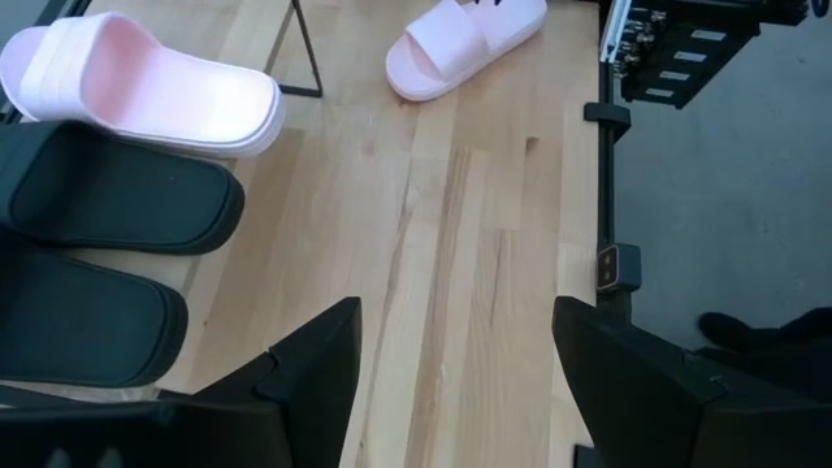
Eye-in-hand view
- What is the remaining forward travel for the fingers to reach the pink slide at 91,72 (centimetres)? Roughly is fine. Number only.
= 25
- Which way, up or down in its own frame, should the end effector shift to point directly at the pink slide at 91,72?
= up
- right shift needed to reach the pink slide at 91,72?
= No
